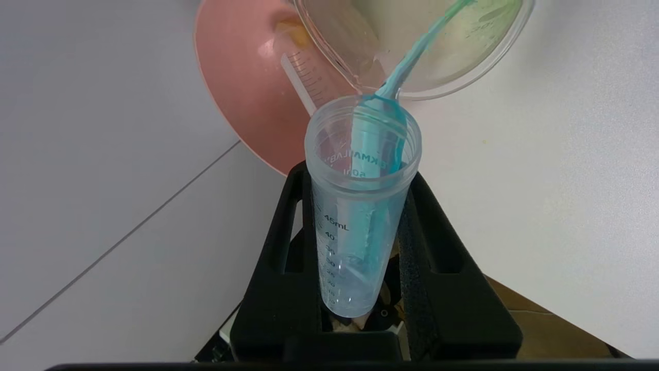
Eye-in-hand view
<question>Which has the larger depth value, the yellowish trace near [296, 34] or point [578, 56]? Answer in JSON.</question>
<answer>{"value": "yellowish trace near [296, 34]"}</answer>
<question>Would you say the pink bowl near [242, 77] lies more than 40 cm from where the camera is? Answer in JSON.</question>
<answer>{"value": false}</answer>
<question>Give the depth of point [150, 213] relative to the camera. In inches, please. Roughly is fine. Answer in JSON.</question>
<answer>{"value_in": 14}</answer>
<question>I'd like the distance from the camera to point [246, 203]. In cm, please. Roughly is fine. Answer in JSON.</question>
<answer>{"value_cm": 53}</answer>
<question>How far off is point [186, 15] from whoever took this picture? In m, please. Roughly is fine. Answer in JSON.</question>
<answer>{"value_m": 0.29}</answer>
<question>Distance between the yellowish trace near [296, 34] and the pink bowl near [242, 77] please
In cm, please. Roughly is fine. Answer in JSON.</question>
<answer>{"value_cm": 6}</answer>
